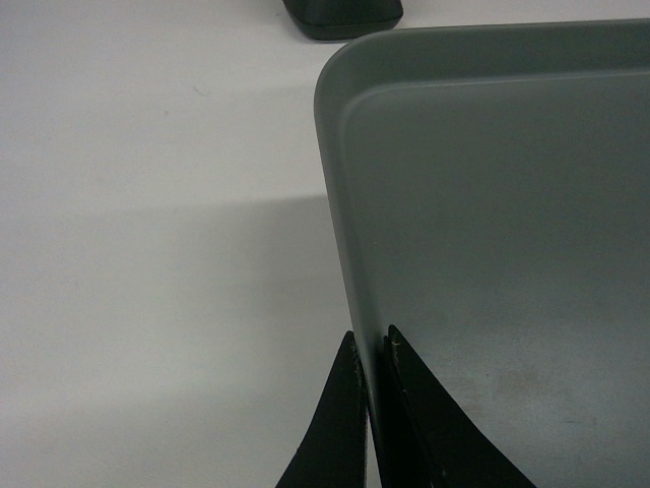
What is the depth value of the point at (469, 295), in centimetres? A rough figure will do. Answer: Its depth is about 11 cm.
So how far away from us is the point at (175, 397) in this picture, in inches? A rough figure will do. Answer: Its depth is about 7 in.
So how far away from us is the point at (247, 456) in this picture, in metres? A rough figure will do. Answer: Looks like 0.16 m.
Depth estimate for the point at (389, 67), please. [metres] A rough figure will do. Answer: It's roughly 0.14 m from the lens.
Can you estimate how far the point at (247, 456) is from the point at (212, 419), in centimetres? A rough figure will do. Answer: ~2 cm
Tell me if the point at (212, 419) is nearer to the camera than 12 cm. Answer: nope
